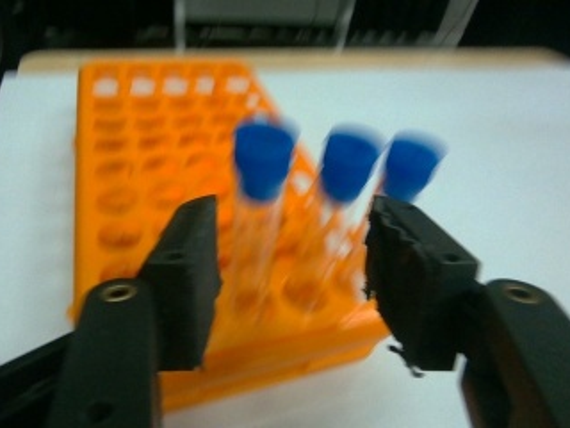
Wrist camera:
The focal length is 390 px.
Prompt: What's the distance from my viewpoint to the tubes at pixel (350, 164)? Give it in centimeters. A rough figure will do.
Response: 11 cm

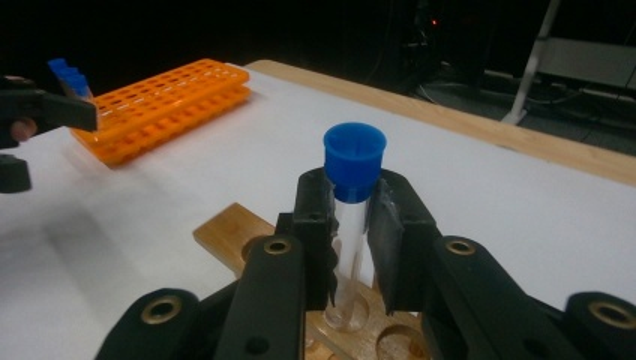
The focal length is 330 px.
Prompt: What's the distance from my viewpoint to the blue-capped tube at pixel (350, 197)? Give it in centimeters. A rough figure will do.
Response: 8 cm

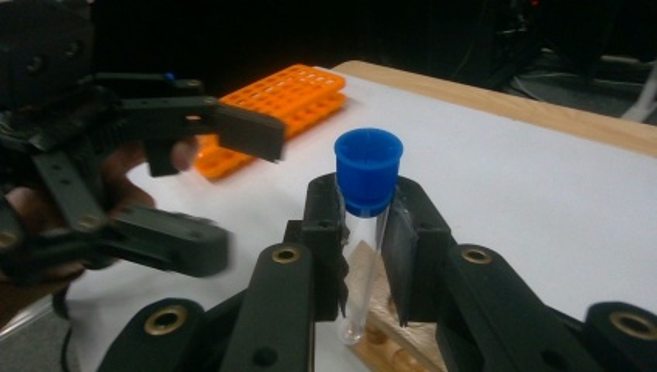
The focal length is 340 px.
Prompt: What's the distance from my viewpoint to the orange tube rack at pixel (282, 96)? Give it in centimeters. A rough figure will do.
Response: 47 cm

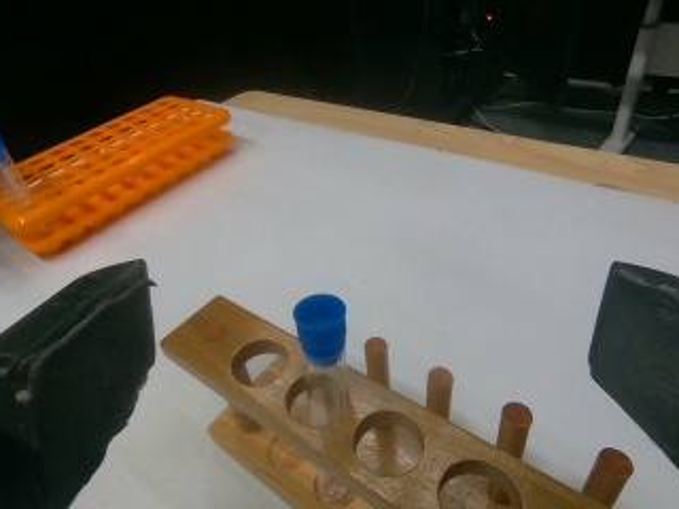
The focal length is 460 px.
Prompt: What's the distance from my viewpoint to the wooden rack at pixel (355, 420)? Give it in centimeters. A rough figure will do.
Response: 16 cm

